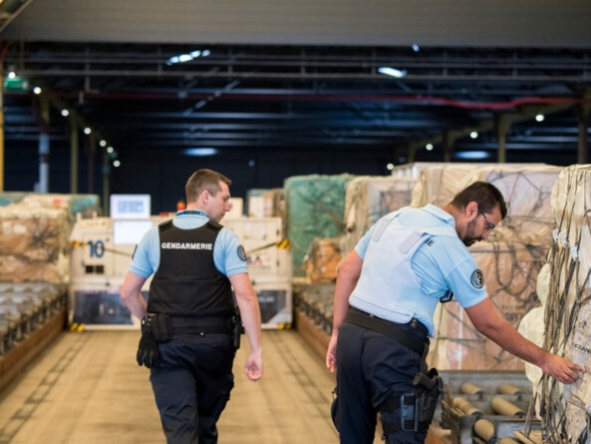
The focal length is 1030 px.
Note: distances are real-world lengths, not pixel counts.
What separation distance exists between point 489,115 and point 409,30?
13.5 metres

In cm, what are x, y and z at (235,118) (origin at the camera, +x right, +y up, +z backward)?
(-203, 353, -3507)

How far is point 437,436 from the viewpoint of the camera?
6.04 metres

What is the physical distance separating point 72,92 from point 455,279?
2523cm

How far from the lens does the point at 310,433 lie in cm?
768

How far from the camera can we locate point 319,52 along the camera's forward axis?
23056 millimetres

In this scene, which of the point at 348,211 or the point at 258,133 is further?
the point at 258,133

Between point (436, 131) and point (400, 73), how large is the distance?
15082 millimetres

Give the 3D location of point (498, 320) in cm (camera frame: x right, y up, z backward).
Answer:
(81, -39, -408)

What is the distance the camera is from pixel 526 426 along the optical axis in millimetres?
5069

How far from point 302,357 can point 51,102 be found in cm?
2182

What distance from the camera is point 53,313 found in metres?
12.9

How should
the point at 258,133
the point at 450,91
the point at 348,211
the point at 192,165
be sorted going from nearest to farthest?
the point at 348,211
the point at 450,91
the point at 258,133
the point at 192,165

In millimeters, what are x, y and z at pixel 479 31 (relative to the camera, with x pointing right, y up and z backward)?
(3698, 3819, -20549)

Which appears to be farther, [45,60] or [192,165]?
[192,165]

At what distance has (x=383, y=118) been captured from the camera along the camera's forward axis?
33.2m

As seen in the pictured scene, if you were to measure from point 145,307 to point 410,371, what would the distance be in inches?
72.5

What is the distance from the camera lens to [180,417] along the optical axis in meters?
4.97

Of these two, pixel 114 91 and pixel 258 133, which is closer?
pixel 114 91

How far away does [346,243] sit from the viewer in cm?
1249

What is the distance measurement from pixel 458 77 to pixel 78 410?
50.6ft

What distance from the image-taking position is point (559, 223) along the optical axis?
4793 mm

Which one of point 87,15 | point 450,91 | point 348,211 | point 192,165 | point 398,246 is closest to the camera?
point 398,246
